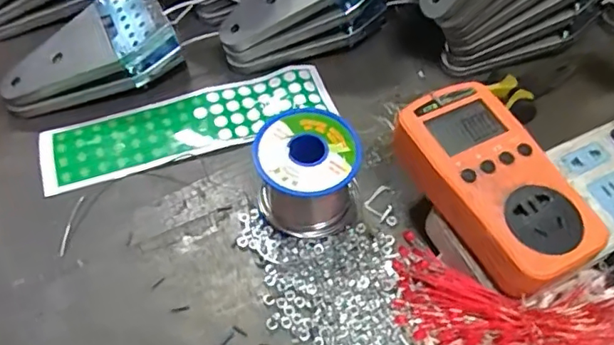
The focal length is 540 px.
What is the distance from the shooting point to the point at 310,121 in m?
0.344

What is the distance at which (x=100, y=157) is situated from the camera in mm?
404

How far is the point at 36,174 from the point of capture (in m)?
0.395

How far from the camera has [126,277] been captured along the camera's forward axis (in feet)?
1.154

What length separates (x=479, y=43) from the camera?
43.3 cm

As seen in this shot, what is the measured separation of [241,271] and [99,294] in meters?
0.090

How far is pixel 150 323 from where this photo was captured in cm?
33.1

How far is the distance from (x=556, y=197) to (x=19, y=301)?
12.99 inches

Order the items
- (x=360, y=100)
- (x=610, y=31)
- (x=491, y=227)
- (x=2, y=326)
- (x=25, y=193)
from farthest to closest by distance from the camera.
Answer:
(x=610, y=31)
(x=360, y=100)
(x=25, y=193)
(x=2, y=326)
(x=491, y=227)

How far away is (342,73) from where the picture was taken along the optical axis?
463mm

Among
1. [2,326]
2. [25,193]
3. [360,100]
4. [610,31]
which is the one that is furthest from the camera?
[610,31]

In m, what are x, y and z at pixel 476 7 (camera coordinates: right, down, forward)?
(0.124, -0.120, 0.397)

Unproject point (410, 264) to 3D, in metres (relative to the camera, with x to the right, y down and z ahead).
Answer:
(0.066, 0.058, 0.347)

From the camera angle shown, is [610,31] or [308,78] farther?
[610,31]

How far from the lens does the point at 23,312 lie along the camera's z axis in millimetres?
337

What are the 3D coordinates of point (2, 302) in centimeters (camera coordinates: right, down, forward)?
(-19.1, 8.1, 34.1)

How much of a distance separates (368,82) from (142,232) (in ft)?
0.705

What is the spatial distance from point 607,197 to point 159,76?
0.338m

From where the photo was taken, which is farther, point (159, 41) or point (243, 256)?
point (159, 41)

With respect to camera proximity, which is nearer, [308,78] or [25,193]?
[25,193]

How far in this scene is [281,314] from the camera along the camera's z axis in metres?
0.333

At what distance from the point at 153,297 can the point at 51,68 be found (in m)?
0.199

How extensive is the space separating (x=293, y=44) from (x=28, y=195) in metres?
0.231
